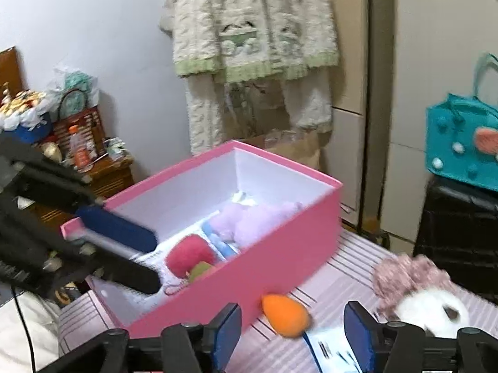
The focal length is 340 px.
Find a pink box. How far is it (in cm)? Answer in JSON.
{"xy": [171, 201], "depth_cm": 46.4}
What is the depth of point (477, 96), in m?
0.832
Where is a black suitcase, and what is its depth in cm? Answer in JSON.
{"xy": [477, 233], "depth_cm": 83.2}
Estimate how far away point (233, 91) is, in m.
1.528
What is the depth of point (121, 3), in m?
1.076
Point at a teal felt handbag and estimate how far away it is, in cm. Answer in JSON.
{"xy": [479, 143], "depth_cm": 73.0}
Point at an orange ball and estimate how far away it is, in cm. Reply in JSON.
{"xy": [287, 316], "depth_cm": 34.3}
